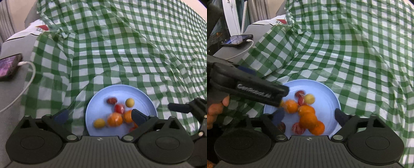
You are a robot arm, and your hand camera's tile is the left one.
Would the small yellow fruit at column 129, row 102 go between two walls 60 millimetres apart? (Y/N)
Y
The light blue plate at column 142, row 103 — depth? No need to be exact.
267 millimetres
I need the actual distance from the light blue plate at column 142, row 103 to the small yellow fruit at column 129, row 102, not the on-screen one. No need to be exact.
49 millimetres
